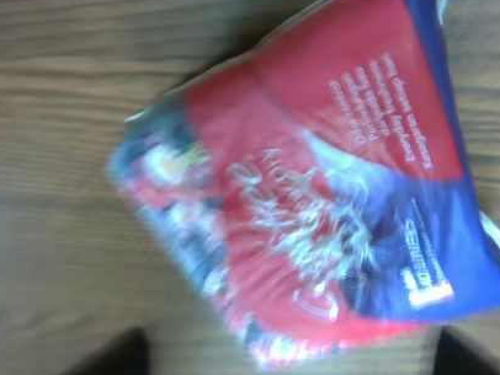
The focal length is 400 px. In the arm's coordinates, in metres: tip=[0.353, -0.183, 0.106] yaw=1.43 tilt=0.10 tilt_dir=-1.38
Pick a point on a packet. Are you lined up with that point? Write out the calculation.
Packet: pixel (291, 173)
Going straight down, the gripper lands at: (295, 230)
Error right in the picture: about -0.002 m
Error up in the picture: about 0.022 m
Picture right, in the arm's axes = (cos(yaw), sin(yaw)) = (cos(1.43), sin(1.43)) = (0.140, 0.990)
Picture up, in the arm's axes = (-sin(yaw), cos(yaw)) = (-0.990, 0.140)
Move = error right * picture right + error up * picture up = -0.002 * (0.140, 0.990) + 0.022 * (-0.990, 0.140) = (-0.022, 0.001) m
Target = tip + move = (0.353, -0.183) + (-0.022, 0.001) = (0.331, -0.182) m
Length of the move = sqrt((-0.022)^2 + 0.001^2) = 0.022 m
Lined up (within 0.02 m)? 0.022 >= 0.02, so no
